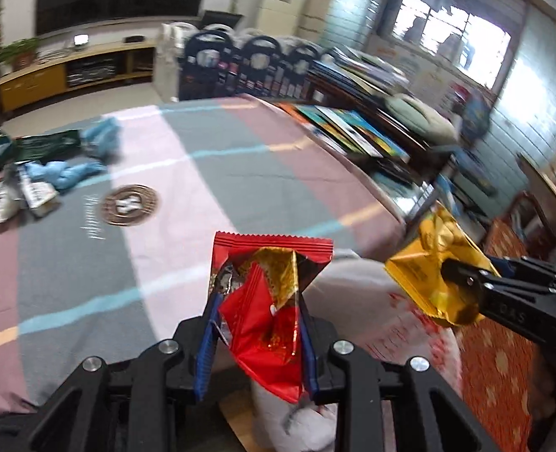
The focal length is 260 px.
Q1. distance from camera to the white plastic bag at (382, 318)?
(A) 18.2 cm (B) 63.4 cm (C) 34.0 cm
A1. (C) 34.0 cm

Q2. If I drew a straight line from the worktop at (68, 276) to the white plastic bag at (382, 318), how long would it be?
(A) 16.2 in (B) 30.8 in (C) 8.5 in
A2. (A) 16.2 in

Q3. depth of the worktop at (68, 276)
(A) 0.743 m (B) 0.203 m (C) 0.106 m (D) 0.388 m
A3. (B) 0.203 m

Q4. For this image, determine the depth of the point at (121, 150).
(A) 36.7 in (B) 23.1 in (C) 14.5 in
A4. (C) 14.5 in

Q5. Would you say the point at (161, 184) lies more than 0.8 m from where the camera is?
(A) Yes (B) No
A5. (B) No

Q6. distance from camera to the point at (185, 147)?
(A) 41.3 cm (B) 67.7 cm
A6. (A) 41.3 cm

